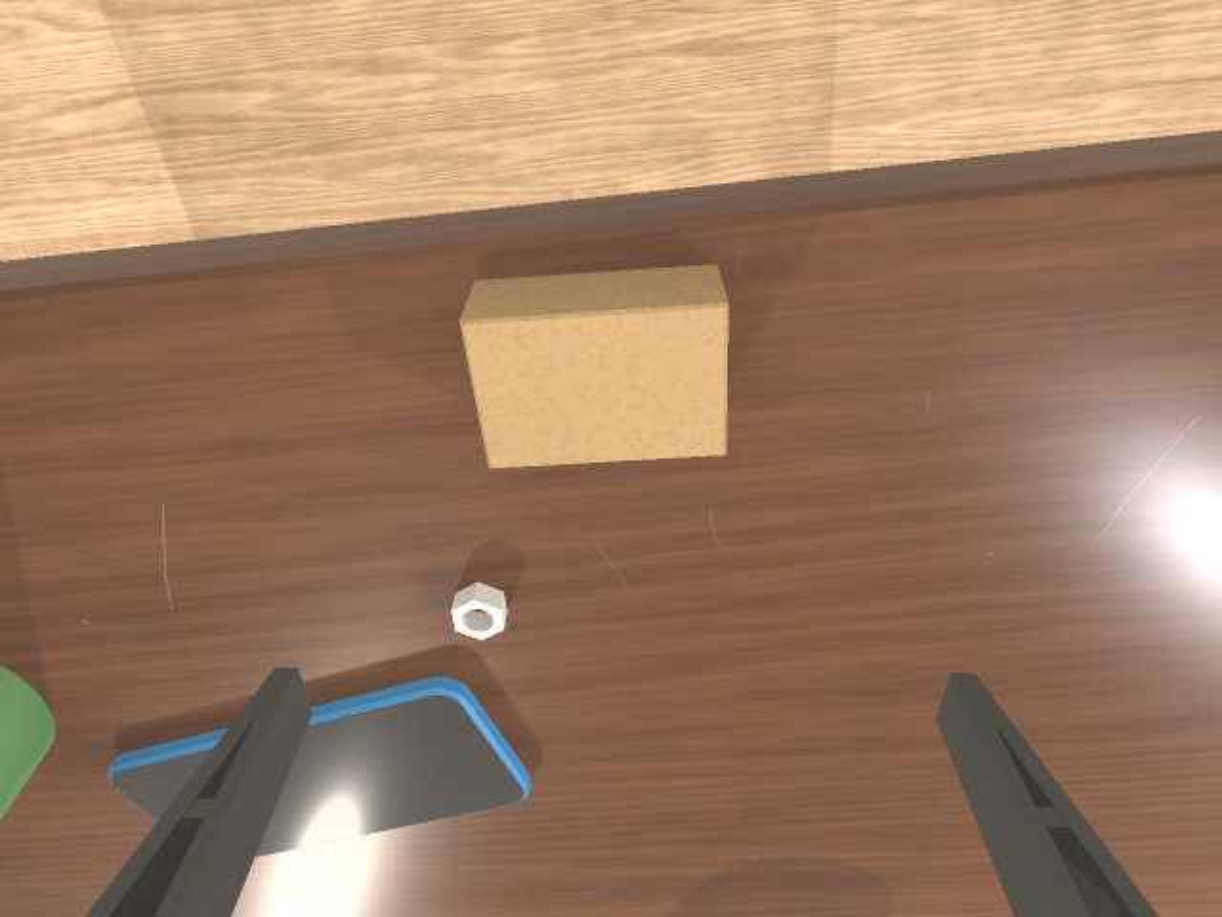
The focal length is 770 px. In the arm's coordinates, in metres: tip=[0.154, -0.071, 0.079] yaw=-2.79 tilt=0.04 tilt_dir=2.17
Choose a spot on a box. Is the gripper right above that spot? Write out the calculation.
Box: pixel (600, 365)
Where the gripper would land: (619, 356)
Gap right in the image ≈ -0.004 m
Gap up in the image ≈ -0.002 m
Image right, in the arm's axes = (cos(yaw), sin(yaw)) = (cos(-2.79), sin(-2.79)) = (-0.939, -0.344)
Image up, in the arm's axes = (-sin(yaw), cos(yaw)) = (0.344, -0.939)
Move = gap right * image right + gap up * image up = -0.004 * (-0.939, -0.344) + (-0.002) * (0.344, -0.939) = (0.003, 0.003) m
Target = tip + move = (0.154, -0.071) + (0.003, 0.003) = (0.157, -0.068) m
Length of the move = sqrt(0.003^2 + 0.003^2) = 0.004 m
Lined up (within 0.02 m)? 0.004 < 0.02, so yes
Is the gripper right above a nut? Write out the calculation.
Nut: pixel (478, 619)
Where the gripper would land: (619, 356)
Gap right in the image ≈ -0.047 m
Gap up in the image ≈ -0.108 m
Image right, in the arm's axes = (cos(yaw), sin(yaw)) = (cos(-2.79), sin(-2.79)) = (-0.939, -0.344)
Image up, in the arm's axes = (-sin(yaw), cos(yaw)) = (0.344, -0.939)
Move = gap right * image right + gap up * image up = -0.047 * (-0.939, -0.344) + (-0.108) * (0.344, -0.939) = (0.007, 0.118) m
Target = tip + move = (0.154, -0.071) + (0.007, 0.118) = (0.161, 0.047) m
Length of the move = sqrt(0.007^2 + 0.118^2) = 0.118 m
Lined up (within 0.02 m)? 0.118 >= 0.02, so no
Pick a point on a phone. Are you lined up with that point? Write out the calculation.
Phone: pixel (359, 767)
Where the gripper would land: (619, 356)
Gap right in the image ≈ -0.099 m
Gap up in the image ≈ -0.184 m
Image right, in the arm's axes = (cos(yaw), sin(yaw)) = (cos(-2.79), sin(-2.79)) = (-0.939, -0.344)
Image up, in the arm's axes = (-sin(yaw), cos(yaw)) = (0.344, -0.939)
Move = gap right * image right + gap up * image up = -0.099 * (-0.939, -0.344) + (-0.184) * (0.344, -0.939) = (0.030, 0.207) m
Target = tip + move = (0.154, -0.071) + (0.030, 0.207) = (0.184, 0.136) m
Length of the move = sqrt(0.030^2 + 0.207^2) = 0.209 m
Lined up (within 0.02 m)? 0.209 >= 0.02, so no
